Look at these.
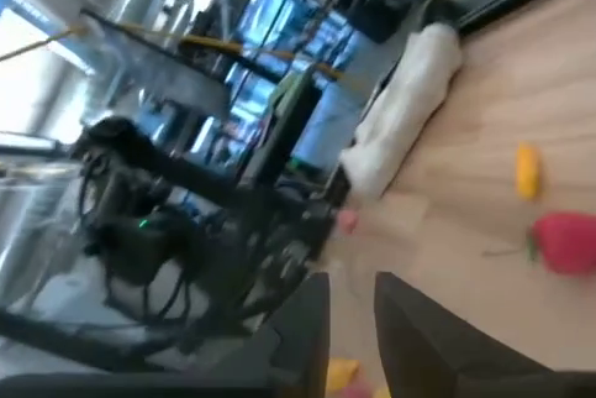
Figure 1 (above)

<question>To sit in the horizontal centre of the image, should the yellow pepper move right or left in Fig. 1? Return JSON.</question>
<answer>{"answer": "left"}</answer>
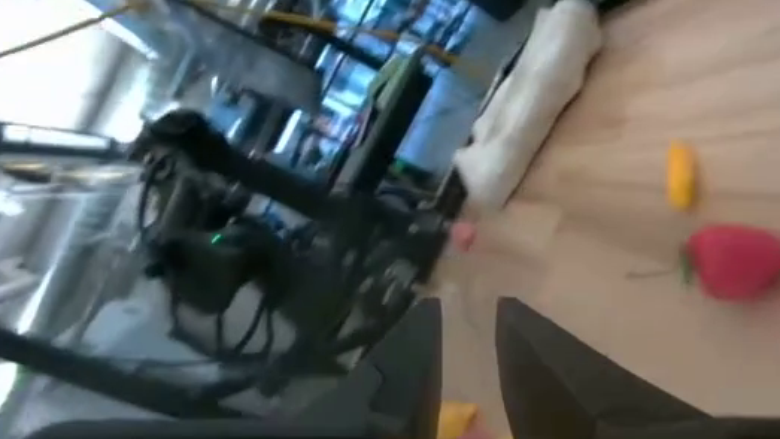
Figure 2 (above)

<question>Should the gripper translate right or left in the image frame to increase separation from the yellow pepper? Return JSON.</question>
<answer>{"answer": "left"}</answer>
